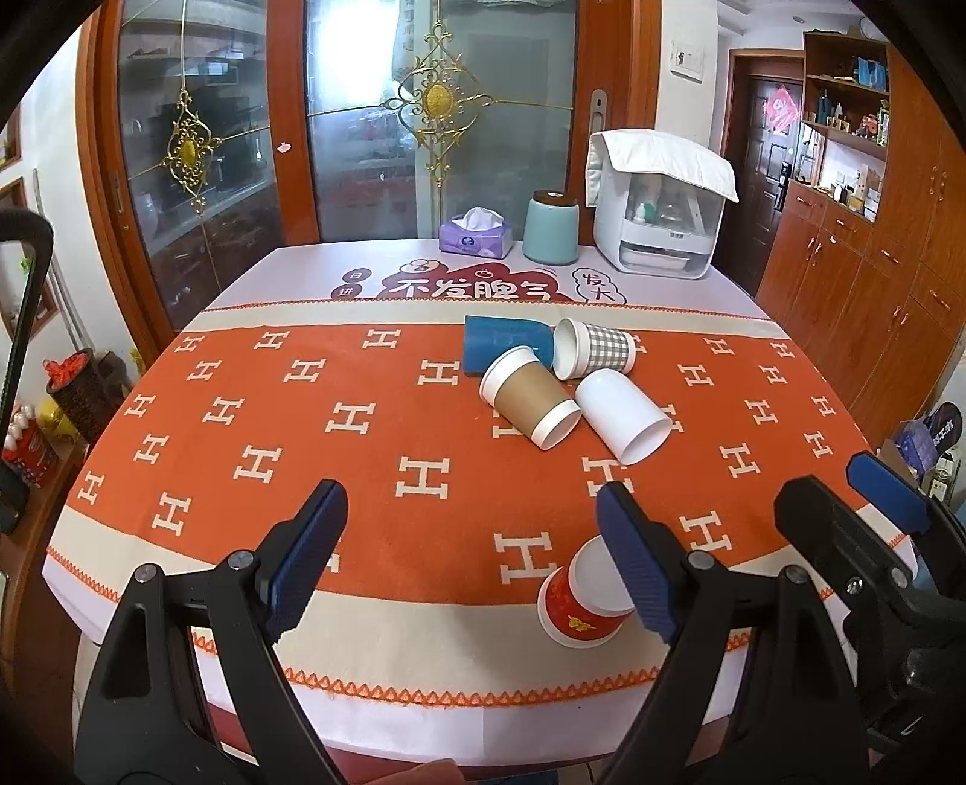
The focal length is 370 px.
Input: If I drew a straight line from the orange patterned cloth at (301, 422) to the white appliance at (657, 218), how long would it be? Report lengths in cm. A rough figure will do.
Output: 75 cm
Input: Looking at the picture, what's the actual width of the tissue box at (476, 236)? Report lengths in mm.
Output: 154 mm
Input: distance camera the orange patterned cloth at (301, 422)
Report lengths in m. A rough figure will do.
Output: 0.39 m
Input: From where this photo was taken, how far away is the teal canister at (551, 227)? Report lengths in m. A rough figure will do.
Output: 0.70 m
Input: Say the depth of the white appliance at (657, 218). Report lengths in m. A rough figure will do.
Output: 0.66 m
